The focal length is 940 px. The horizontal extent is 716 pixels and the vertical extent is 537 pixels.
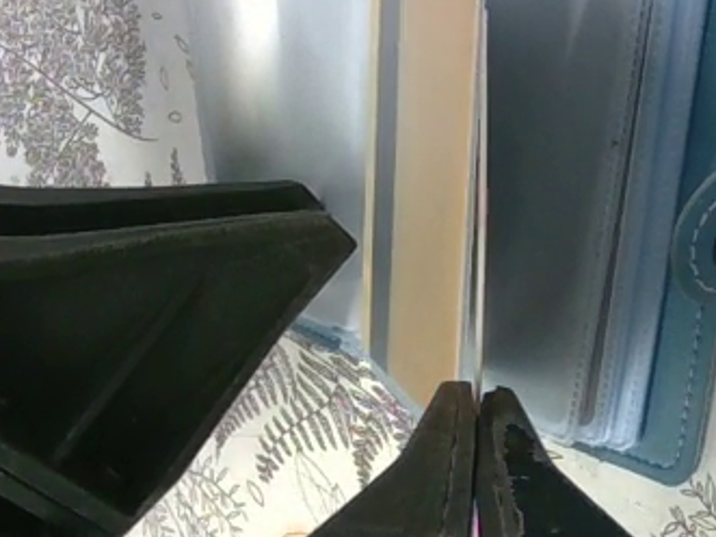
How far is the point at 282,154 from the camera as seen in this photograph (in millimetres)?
239

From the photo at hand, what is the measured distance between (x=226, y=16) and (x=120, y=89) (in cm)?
7.7

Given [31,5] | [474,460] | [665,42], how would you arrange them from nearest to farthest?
[474,460] → [665,42] → [31,5]

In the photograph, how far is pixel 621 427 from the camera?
184 mm

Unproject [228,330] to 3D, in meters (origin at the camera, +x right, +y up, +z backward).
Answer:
(-0.028, -0.014, -0.213)

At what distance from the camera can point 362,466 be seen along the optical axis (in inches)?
9.90

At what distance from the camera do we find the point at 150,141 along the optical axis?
0.303 m

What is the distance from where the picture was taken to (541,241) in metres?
0.187

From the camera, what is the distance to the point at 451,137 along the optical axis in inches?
7.49

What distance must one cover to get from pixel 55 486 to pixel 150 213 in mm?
65

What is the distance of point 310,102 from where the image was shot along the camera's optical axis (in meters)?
0.228

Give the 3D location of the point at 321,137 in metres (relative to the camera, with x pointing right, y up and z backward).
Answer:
(-0.008, 0.031, -0.227)

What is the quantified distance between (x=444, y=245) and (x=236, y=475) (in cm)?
13.4

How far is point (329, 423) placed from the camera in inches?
10.22

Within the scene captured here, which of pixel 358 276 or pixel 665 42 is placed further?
pixel 358 276

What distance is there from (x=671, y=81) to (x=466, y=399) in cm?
7.5

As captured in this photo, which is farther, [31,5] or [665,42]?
[31,5]

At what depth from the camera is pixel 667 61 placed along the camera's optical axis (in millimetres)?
166

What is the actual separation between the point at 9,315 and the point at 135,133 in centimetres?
12.7

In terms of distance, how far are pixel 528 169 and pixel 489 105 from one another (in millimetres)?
16

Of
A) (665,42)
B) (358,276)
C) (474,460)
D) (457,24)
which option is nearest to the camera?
(474,460)

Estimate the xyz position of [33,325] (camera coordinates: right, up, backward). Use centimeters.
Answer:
(-6.4, -1.2, -19.6)

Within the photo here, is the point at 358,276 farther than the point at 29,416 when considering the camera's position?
Yes
